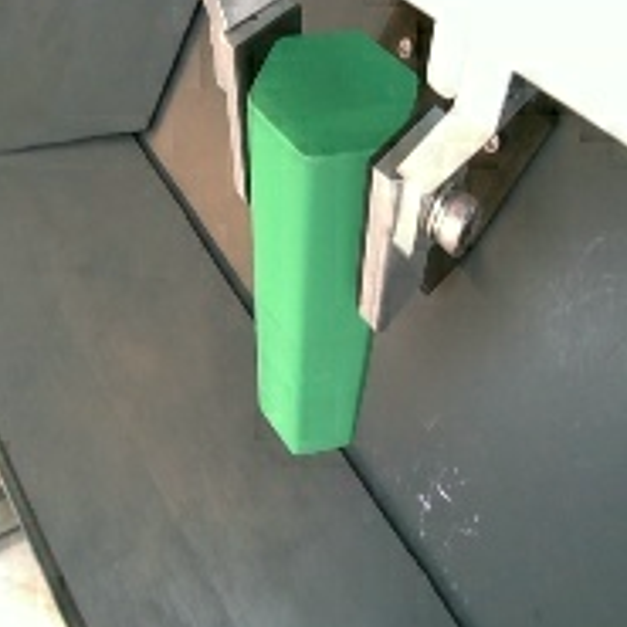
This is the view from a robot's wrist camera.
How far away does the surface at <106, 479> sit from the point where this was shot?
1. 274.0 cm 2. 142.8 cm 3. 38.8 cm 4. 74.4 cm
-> 3
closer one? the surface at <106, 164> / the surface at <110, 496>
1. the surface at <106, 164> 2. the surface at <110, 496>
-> 2
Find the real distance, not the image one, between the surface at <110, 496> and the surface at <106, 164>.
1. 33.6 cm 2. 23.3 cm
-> 2
